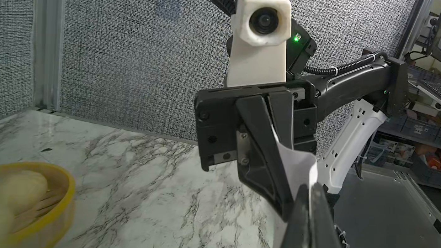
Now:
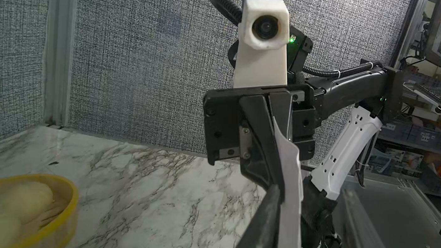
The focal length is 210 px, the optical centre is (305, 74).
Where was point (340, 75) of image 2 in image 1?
moved
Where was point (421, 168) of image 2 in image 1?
[412, 159]
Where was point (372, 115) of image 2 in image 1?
[375, 109]
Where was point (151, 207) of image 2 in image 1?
[151, 196]
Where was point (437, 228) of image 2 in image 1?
[431, 221]
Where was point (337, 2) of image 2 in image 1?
out of view
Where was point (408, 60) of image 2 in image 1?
[412, 55]
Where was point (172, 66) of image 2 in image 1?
[169, 52]
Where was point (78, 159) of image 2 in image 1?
[73, 146]
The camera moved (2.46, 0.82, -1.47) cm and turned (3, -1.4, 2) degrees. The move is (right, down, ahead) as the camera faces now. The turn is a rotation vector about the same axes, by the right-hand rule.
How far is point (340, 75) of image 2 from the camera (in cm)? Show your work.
Same point in image 1: it moved, so can't triangulate
Estimated depth ≈ 37.8 cm
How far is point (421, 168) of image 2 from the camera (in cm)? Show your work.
Same point in image 1: (412, 159)
Lens distortion: small, but non-square pixels can throw off triangulation
Estimated depth ≈ 226.8 cm
